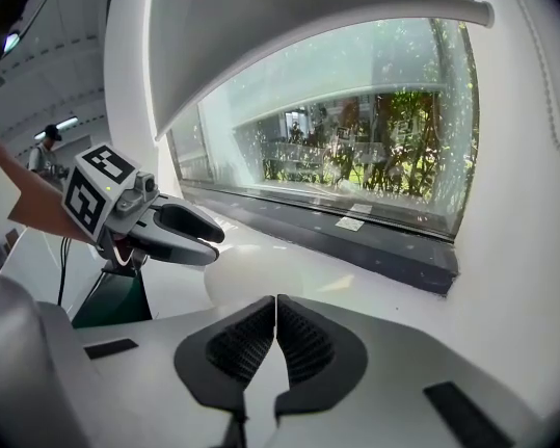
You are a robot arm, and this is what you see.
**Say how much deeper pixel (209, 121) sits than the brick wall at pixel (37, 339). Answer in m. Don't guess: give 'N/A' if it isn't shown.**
N/A

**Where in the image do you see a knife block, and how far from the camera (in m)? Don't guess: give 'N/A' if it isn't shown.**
N/A

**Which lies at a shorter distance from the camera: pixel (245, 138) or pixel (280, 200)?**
pixel (280, 200)

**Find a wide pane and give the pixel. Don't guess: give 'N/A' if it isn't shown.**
(355, 148)

